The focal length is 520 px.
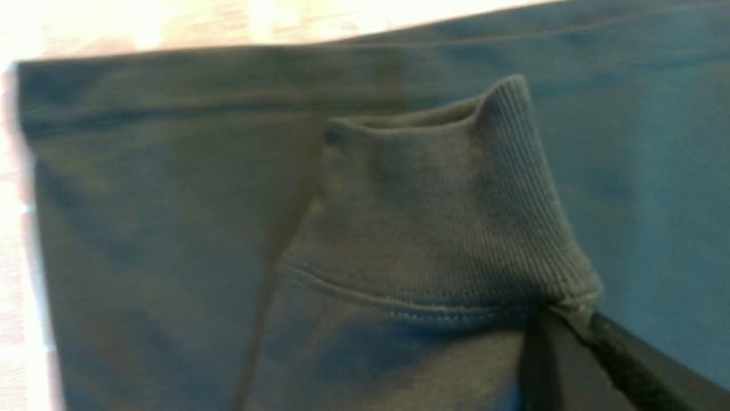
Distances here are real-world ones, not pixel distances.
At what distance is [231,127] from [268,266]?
5.1 centimetres

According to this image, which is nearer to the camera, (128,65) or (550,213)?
(550,213)

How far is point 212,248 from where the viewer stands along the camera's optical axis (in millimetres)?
181

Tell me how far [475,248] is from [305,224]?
6.4 centimetres

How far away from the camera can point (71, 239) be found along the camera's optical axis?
6.95 inches

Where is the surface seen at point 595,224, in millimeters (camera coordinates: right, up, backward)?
(82, -3, -193)

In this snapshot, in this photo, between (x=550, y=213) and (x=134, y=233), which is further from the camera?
(x=134, y=233)

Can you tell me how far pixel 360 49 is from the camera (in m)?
0.187

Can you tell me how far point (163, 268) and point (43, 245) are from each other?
0.041 meters

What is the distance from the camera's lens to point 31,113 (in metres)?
0.175

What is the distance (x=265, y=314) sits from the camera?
0.595 feet

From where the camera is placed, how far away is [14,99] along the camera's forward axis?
0.576 feet

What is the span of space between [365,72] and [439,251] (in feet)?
0.254

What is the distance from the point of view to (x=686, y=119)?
0.197 meters

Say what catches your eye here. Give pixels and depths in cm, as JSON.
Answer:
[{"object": "ribbed knit cuff", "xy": [444, 217], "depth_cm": 14.7}]

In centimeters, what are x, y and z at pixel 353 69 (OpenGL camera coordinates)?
(-0.8, 5.2, -18.7)

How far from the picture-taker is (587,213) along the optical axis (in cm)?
19.3
